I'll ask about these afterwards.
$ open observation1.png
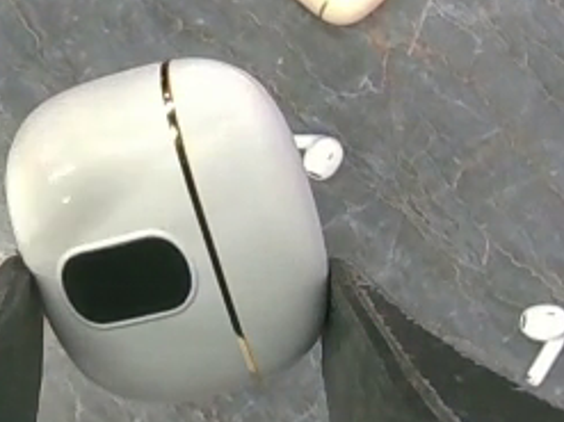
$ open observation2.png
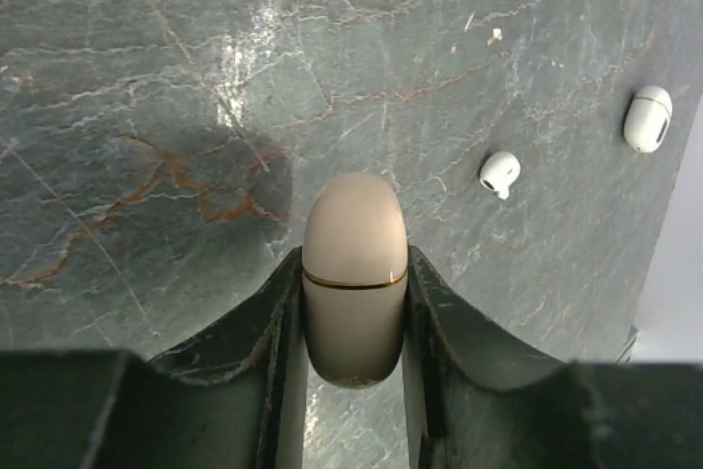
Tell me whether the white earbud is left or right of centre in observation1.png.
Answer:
Right.
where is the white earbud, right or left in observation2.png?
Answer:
Right.
